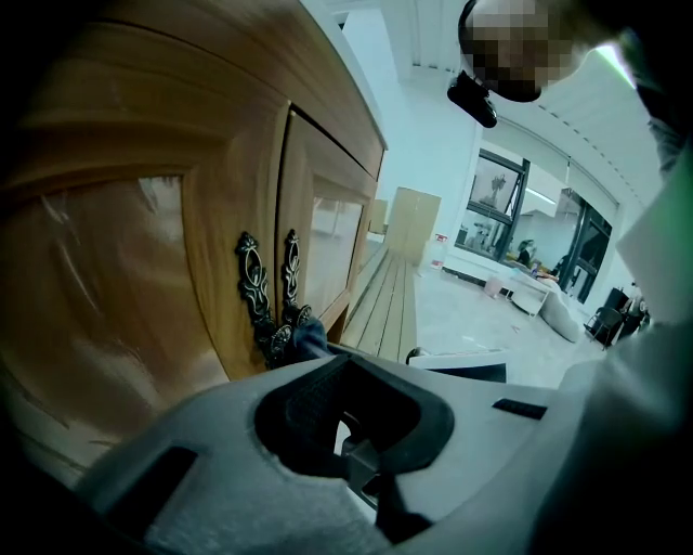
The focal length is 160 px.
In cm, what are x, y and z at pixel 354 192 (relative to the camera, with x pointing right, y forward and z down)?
(1.2, 21.5, -11.7)

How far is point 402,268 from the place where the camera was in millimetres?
1718

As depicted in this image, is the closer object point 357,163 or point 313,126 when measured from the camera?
point 313,126

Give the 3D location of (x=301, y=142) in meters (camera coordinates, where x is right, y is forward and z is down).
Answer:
(-0.030, 0.091, -0.090)

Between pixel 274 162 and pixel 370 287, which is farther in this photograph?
pixel 370 287

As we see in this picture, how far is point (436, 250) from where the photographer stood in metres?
1.674

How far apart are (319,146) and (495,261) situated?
3029 mm

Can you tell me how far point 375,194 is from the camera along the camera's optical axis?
0.311 m

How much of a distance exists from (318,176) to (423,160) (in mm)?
2448

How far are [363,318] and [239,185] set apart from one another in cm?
80.7

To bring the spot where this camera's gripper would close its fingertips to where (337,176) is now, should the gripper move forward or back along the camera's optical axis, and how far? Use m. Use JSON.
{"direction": "forward", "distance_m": 0.043}

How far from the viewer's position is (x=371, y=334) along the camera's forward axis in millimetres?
724

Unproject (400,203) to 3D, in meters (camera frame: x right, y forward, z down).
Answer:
(0.734, 2.059, -0.981)

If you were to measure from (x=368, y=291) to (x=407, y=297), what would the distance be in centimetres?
31.0

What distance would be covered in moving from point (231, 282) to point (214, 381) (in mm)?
70

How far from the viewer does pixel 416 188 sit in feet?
6.419

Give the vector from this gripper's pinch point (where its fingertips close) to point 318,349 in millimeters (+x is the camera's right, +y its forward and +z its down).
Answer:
(-35, 43, 20)

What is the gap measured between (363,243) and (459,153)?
8.091 feet

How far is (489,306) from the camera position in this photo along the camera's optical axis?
1512mm

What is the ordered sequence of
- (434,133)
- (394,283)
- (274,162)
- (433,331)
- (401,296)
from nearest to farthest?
(274,162) → (433,331) → (401,296) → (394,283) → (434,133)

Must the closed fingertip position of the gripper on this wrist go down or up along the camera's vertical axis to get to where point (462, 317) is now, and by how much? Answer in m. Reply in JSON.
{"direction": "down", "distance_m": 0.298}

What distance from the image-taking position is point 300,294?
0.545ft

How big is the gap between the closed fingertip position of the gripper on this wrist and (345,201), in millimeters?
182

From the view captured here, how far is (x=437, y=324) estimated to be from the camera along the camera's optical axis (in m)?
1.017

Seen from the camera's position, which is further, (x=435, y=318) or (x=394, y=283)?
(x=394, y=283)

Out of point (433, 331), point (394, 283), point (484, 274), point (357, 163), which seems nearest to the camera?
point (357, 163)

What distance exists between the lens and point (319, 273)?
0.684ft
